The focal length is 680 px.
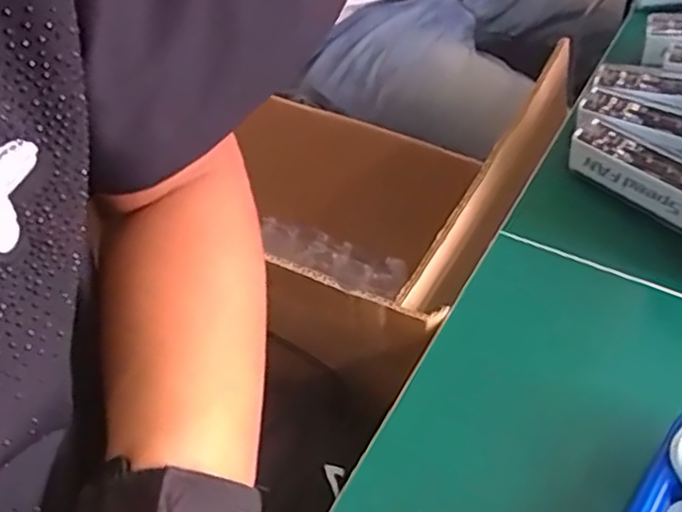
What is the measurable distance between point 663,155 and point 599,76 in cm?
9.7

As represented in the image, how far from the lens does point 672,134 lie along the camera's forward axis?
446mm

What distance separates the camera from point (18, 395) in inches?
8.79

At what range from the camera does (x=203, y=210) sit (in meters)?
0.306

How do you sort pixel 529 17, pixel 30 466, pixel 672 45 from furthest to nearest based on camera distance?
pixel 529 17, pixel 672 45, pixel 30 466

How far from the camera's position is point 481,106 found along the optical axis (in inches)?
31.50

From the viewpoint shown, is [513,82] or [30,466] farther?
[513,82]

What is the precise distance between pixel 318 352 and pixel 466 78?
1.509ft

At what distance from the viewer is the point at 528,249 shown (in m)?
0.443

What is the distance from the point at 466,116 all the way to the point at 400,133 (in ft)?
0.282

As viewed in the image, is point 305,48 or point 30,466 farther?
point 305,48

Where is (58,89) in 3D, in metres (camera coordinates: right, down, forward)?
(-0.077, -0.045, 0.189)

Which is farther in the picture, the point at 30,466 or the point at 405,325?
the point at 405,325

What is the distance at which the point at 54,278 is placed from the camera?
8.47 inches

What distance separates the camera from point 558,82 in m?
0.591

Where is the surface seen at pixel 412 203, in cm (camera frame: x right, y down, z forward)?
(8.7, -6.3, 82.3)

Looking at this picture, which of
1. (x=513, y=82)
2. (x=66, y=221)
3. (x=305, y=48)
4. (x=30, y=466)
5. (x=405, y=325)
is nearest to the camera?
(x=66, y=221)

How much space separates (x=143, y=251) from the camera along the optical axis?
0.288m

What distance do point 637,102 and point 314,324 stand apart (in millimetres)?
273

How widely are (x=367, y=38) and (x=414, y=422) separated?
59.8 cm

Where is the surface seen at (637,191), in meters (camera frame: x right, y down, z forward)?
(0.191, -0.042, 0.436)

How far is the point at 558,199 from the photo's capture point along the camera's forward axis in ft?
1.664

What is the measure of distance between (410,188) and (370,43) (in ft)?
0.626
